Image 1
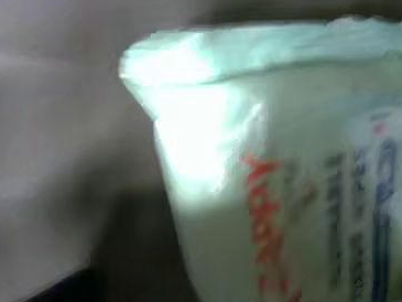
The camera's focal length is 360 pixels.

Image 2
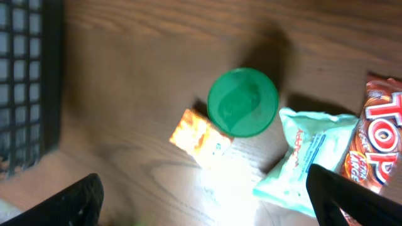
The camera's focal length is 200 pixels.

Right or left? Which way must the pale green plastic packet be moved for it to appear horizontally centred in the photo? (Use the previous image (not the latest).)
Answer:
Left
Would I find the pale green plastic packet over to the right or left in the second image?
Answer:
Right
